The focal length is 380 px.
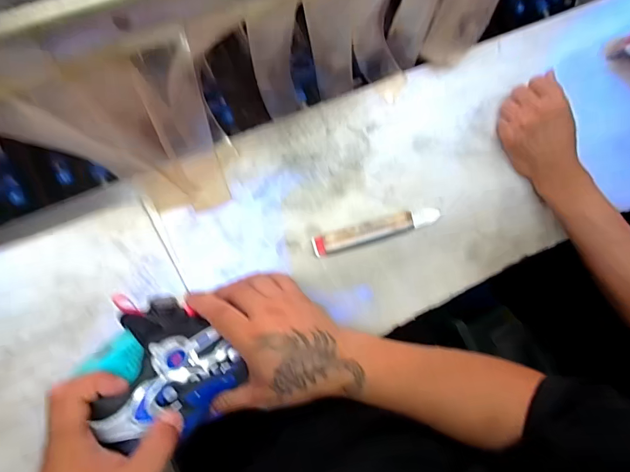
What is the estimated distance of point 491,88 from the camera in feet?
1.677

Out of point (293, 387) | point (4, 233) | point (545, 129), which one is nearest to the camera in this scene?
point (293, 387)

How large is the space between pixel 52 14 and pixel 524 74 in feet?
1.760

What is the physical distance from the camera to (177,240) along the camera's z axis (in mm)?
467

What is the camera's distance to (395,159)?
49.4 centimetres

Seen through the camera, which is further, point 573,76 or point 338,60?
point 573,76

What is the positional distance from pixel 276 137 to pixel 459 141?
0.242m

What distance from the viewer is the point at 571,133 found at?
44.1 cm

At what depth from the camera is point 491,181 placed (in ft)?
1.602

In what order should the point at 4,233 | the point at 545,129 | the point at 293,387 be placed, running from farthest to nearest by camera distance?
the point at 4,233 > the point at 545,129 > the point at 293,387

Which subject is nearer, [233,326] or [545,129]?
[233,326]

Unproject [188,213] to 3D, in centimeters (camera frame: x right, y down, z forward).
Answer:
(-14.8, -2.6, 46.7)

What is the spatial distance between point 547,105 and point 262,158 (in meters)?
0.351

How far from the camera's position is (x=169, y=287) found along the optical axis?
46.2 centimetres

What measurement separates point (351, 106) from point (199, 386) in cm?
36.8

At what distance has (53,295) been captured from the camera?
45.2 centimetres

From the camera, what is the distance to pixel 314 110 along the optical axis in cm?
49.6

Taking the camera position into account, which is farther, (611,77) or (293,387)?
(611,77)

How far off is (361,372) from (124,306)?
21.2 centimetres

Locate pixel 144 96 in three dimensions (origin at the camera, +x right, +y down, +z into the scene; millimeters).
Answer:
(-137, -113, 323)

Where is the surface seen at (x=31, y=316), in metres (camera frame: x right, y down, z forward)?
(-0.310, 0.088, 0.448)

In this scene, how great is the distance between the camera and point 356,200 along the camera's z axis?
483mm

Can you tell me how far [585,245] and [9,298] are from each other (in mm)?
656
